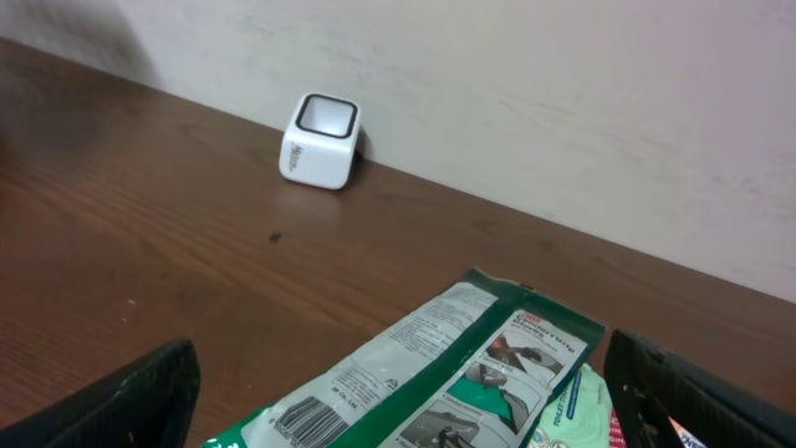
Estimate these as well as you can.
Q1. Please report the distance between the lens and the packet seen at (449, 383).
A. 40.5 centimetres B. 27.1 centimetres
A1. B.

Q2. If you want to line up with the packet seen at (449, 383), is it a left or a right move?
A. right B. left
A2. A.

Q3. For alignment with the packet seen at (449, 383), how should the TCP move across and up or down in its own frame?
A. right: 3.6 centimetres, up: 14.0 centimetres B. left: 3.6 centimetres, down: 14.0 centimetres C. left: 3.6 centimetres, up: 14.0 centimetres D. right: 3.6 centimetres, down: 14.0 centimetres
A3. D.

